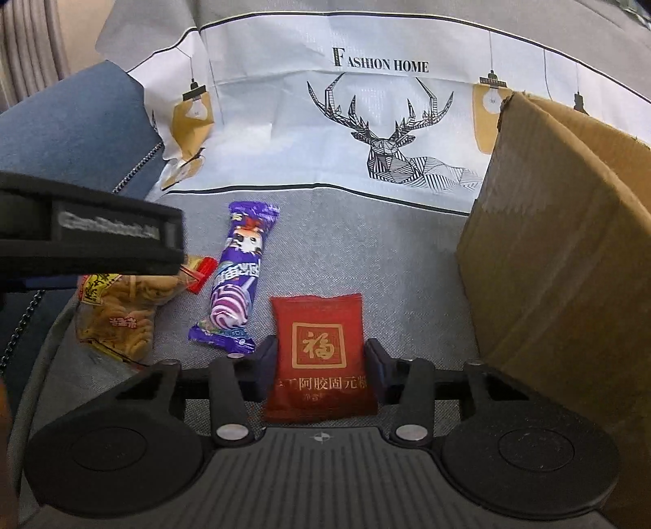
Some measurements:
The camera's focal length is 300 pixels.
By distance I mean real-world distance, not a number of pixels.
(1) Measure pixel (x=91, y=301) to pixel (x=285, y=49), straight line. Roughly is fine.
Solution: 35 centimeters
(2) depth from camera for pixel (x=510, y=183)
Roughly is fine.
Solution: 13 centimeters
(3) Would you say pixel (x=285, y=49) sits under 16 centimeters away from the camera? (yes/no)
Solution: no
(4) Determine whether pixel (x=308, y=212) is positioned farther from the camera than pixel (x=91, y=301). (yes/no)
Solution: yes
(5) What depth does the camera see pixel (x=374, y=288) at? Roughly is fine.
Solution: 19 centimeters
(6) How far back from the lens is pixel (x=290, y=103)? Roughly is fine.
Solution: 34 centimeters
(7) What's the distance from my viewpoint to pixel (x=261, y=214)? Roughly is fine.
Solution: 21 centimeters
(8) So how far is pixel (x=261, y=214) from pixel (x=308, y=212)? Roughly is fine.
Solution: 4 centimeters
